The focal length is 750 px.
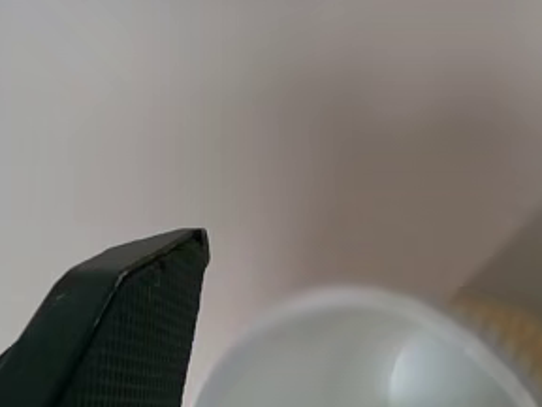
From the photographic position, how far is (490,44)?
20.1 centimetres

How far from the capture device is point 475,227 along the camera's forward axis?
20.4 centimetres

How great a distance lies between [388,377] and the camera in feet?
0.679

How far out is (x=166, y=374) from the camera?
0.293 feet

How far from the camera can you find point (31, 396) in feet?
0.212

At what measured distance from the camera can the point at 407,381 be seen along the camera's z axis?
0.207 m

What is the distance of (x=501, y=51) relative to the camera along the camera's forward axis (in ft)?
0.655

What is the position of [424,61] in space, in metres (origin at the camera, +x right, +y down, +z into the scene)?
(0.044, -0.041, 0.210)

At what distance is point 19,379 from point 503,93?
16.5cm

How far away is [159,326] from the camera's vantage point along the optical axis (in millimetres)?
87

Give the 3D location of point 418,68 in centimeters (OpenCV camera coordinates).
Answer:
(4.3, -3.9, 21.1)

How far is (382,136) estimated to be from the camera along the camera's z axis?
217 mm

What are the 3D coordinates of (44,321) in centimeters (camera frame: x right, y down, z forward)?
(-2.1, 1.1, 7.3)
